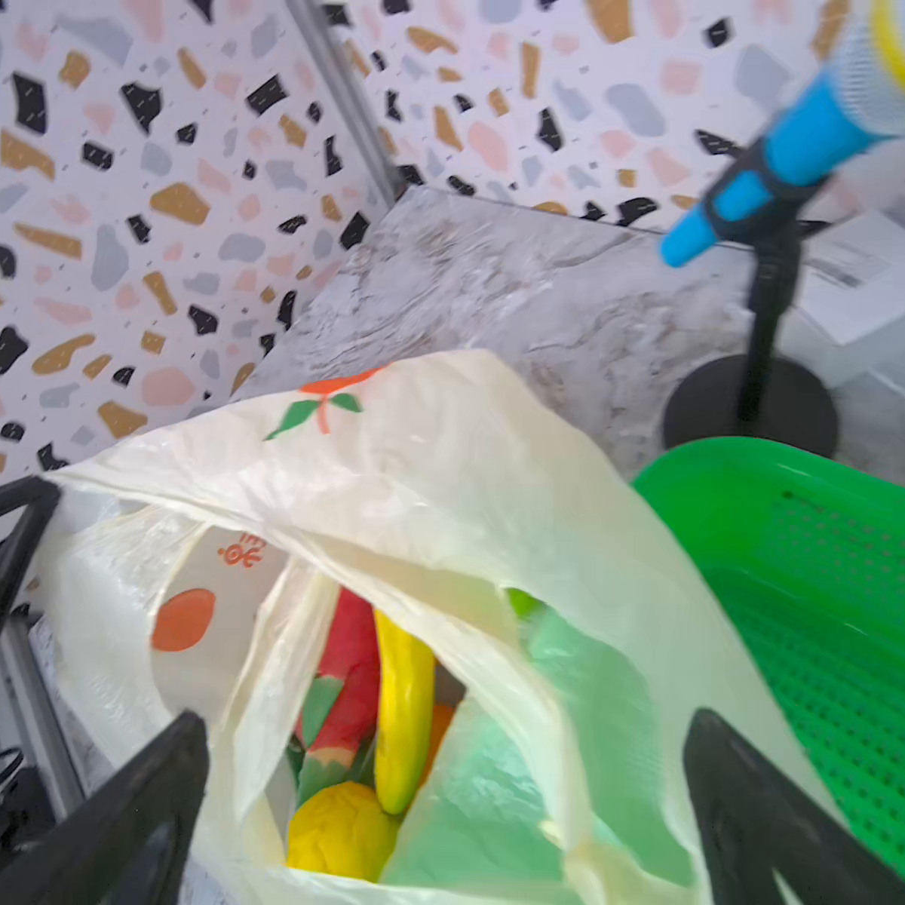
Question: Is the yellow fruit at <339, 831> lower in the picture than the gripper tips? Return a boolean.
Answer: True.

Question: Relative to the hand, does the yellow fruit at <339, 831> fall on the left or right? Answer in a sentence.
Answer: That's left.

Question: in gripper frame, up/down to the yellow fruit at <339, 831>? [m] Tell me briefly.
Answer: Just 0.20 metres down.

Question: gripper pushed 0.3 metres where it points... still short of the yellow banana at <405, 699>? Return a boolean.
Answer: False

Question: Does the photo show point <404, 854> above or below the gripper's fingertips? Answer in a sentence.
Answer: In the photo, point <404, 854> is below the gripper's fingertips.

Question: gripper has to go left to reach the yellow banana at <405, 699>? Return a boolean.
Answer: True

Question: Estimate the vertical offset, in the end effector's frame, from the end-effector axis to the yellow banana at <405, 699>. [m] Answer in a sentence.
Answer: You'd move 0.15 metres down.

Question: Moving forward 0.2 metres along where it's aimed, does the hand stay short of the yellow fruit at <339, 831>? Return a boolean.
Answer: False

